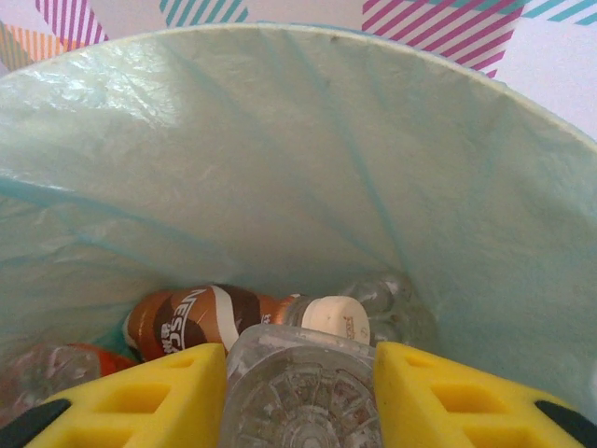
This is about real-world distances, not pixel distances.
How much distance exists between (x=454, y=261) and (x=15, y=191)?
7.22 inches

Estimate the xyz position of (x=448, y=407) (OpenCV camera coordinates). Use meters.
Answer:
(0.030, 0.035, 0.070)

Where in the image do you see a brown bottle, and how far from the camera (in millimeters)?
[201, 317], 188 millimeters

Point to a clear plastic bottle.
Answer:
(303, 411)

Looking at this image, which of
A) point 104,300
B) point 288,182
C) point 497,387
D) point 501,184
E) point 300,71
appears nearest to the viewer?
point 497,387

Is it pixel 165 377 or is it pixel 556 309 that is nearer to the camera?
pixel 165 377

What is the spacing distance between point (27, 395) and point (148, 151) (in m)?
0.125

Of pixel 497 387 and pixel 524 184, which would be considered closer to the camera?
pixel 497 387

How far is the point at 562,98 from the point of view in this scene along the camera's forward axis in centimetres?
21.8

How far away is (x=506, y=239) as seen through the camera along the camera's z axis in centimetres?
12.1

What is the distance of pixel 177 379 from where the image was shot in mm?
71

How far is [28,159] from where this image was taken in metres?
0.143

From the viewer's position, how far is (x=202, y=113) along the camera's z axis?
14.7 centimetres

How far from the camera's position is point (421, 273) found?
18.0cm

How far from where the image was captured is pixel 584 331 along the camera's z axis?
0.331 ft

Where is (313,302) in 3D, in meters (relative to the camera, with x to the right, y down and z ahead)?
(0.009, 0.034, 0.162)

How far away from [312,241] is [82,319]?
13.1 cm

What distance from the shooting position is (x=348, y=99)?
0.134 m

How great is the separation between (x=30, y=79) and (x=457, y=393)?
0.166m
